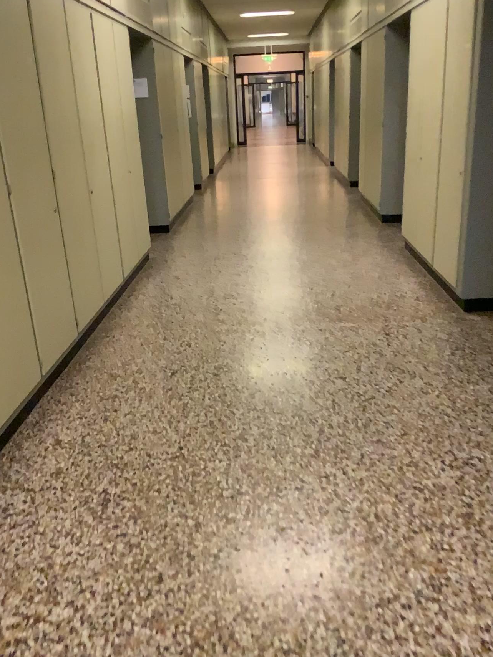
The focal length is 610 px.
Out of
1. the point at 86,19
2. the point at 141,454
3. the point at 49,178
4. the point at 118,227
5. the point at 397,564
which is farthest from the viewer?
the point at 118,227

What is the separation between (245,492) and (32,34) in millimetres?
2576

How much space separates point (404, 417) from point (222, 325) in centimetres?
168

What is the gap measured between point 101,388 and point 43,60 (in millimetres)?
1845

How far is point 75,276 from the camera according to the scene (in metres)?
3.83

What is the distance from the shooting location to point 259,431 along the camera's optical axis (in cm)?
294

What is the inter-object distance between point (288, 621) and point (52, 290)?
225 cm

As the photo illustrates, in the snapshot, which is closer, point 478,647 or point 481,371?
point 478,647

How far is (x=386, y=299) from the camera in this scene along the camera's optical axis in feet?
15.4

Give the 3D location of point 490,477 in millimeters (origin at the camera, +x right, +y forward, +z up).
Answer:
(992, 2492, -608)

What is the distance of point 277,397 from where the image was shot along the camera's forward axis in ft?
10.7

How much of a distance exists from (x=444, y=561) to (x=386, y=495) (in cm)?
39

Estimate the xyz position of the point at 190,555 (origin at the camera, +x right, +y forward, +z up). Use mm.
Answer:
(-197, 2170, -800)

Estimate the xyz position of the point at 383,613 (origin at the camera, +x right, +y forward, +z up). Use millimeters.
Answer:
(421, 1890, -873)

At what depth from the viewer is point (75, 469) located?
8.89 feet

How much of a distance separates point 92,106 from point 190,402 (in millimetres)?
2299

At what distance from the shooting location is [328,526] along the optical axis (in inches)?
89.7

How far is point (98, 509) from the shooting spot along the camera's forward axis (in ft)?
7.99

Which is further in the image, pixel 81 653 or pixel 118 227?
pixel 118 227

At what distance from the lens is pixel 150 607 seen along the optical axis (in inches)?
77.1

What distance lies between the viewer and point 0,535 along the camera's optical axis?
232 centimetres

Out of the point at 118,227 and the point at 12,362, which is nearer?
the point at 12,362

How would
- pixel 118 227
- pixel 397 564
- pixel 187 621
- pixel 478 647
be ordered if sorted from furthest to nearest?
pixel 118 227 > pixel 397 564 > pixel 187 621 > pixel 478 647
